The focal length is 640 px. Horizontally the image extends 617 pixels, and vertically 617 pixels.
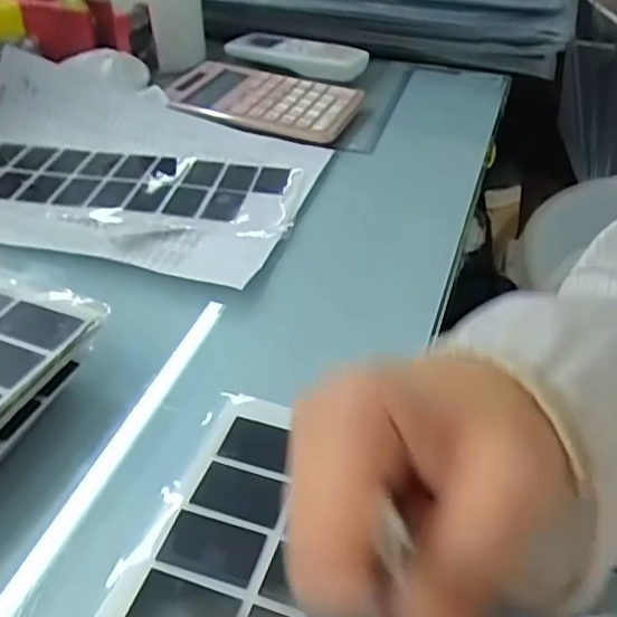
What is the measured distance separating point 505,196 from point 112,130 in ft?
1.664

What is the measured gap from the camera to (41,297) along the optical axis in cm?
34.5

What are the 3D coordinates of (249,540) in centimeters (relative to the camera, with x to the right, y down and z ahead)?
(-2.5, 9.8, 27.3)

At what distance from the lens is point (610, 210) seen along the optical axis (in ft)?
2.942

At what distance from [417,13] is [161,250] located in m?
0.420

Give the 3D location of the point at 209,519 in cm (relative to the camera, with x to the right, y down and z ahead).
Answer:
(-4.3, 9.2, 28.1)

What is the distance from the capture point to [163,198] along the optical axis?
1.692ft

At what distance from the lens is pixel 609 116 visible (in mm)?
1063

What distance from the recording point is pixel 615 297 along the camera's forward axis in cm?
22.7

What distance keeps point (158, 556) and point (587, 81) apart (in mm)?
951

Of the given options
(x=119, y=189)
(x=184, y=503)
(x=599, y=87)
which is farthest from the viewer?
(x=599, y=87)

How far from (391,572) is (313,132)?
0.475 meters

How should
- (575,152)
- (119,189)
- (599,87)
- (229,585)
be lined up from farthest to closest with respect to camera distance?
(575,152) → (599,87) → (119,189) → (229,585)

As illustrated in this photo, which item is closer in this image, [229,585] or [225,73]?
[229,585]

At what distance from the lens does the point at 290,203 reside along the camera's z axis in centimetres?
49.0

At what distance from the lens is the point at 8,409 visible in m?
0.293

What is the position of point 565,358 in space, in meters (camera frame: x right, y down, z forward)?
(0.072, 0.014, 0.180)

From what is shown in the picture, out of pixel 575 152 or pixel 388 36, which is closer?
pixel 388 36

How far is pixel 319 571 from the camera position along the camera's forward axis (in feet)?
0.493

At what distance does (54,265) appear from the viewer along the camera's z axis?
43.1 cm

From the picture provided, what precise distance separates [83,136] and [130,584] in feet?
1.407

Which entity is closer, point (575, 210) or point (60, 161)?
point (60, 161)

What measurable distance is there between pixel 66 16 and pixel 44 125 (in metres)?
0.125
